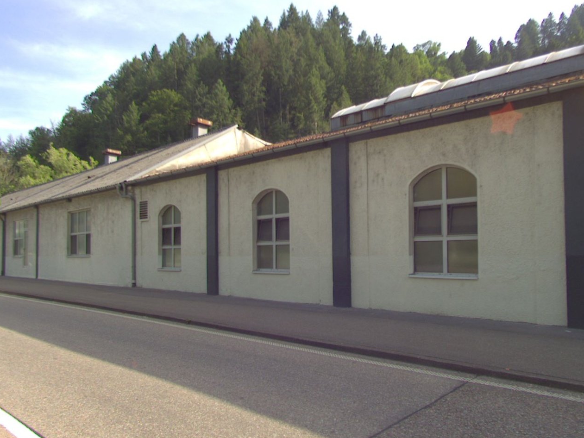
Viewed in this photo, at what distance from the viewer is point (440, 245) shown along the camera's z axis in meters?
9.25

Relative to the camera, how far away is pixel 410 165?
951cm

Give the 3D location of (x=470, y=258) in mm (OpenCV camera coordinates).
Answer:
(3698, 785, 9375)

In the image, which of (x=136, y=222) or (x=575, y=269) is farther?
(x=136, y=222)

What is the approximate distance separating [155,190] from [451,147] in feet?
35.7

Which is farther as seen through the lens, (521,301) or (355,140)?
(355,140)

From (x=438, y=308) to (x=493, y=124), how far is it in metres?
3.55

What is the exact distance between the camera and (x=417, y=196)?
9621mm

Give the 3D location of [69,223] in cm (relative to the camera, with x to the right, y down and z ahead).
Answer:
(-1029, 23, 2183)

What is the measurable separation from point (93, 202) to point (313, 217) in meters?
12.2

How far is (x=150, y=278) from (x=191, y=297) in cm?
426

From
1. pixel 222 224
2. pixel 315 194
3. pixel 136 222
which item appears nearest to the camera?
pixel 315 194

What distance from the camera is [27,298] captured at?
581 inches

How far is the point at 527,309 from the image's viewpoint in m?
7.83

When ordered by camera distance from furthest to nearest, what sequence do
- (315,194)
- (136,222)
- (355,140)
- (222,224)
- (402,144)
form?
1. (136,222)
2. (222,224)
3. (315,194)
4. (355,140)
5. (402,144)

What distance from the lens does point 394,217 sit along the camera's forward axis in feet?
31.9

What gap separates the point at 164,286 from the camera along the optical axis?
52.1 ft

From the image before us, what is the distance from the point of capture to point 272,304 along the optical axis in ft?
35.6

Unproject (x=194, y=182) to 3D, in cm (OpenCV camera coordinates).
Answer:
(-307, -113, 1485)

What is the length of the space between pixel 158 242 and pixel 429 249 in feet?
33.7

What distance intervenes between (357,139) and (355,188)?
1094 mm

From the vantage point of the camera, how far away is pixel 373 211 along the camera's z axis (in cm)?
1011

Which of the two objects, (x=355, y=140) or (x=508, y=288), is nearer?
(x=508, y=288)
